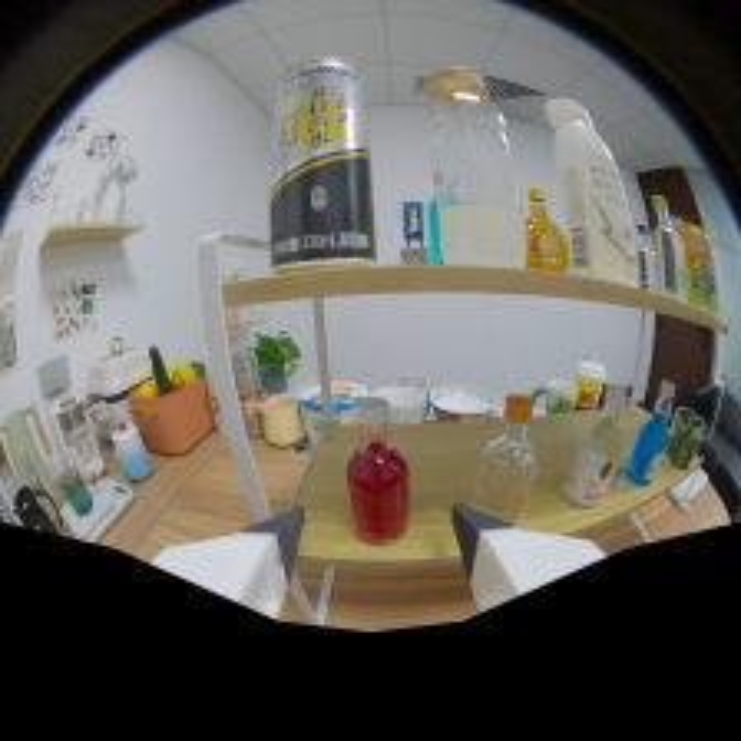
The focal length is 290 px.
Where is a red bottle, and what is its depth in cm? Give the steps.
Position in the image: (378, 487)
Opposite edges: (348, 471), (408, 471)
Span in pixels = 408 - 348 = 60 px
Real span ≈ 3.4 cm
Distance from the camera = focal length · real span / span in pixels = 290 · 3.4 / 60 = 16.4 cm
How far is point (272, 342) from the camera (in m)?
1.31
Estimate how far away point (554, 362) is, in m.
1.92
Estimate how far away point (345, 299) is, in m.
1.90
